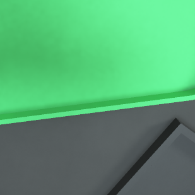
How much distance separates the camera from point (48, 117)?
26.8 centimetres

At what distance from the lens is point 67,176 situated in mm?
305

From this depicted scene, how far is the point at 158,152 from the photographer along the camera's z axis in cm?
29.4

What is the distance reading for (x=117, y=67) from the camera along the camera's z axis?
275 mm

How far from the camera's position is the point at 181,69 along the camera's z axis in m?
0.282

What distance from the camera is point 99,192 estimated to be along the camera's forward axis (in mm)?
315

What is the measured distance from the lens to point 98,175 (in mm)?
308

